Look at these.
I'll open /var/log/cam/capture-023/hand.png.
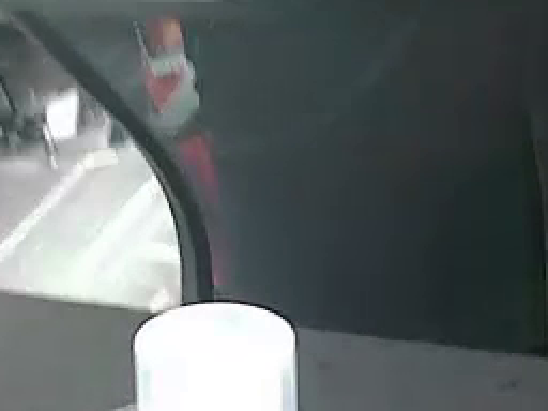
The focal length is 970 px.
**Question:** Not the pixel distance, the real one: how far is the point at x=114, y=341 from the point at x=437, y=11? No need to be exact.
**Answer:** 11 inches

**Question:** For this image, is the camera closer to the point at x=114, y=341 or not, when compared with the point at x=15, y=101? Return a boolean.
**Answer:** true

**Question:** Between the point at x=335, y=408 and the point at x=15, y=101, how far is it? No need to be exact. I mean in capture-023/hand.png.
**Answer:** 84 inches

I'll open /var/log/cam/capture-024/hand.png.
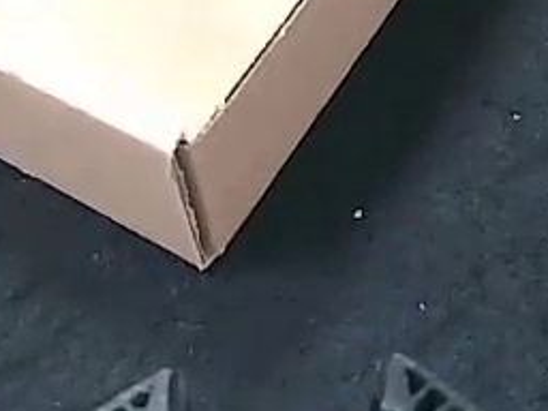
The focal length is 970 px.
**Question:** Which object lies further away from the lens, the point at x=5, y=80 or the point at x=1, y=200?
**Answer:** the point at x=1, y=200

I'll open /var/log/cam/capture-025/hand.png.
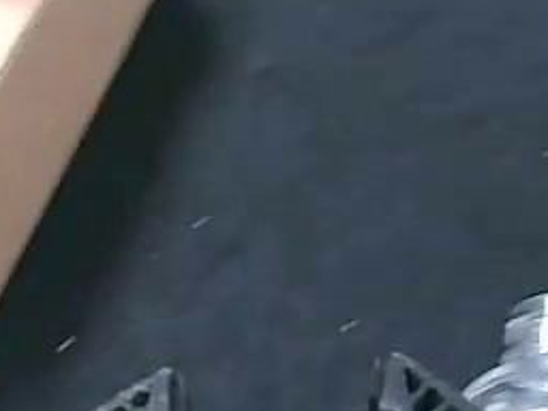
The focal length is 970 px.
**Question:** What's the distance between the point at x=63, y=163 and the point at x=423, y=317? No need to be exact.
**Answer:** 4 inches

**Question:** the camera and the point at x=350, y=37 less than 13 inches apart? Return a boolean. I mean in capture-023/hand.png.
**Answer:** false

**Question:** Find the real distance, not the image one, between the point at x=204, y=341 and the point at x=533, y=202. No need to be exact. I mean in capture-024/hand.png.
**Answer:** 3 inches

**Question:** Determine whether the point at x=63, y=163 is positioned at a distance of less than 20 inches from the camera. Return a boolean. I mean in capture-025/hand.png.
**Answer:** true

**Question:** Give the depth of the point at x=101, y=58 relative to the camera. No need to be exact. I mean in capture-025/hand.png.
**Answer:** 11 inches

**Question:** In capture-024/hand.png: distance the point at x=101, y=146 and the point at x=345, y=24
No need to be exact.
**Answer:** 3 inches

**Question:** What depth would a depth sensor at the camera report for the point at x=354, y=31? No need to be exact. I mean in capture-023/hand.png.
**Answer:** 23 inches

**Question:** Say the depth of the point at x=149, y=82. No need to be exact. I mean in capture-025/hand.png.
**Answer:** 11 inches

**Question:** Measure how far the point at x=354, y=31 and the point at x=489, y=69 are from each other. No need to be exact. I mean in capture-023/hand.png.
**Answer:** 3 inches

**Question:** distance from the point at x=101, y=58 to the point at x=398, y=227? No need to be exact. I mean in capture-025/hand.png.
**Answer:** 4 inches

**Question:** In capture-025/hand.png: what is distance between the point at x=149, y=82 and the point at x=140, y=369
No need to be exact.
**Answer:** 4 inches

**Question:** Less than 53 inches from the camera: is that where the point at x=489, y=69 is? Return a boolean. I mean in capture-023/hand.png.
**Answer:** true

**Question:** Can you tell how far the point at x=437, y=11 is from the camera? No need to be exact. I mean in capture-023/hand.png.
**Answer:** 22 inches

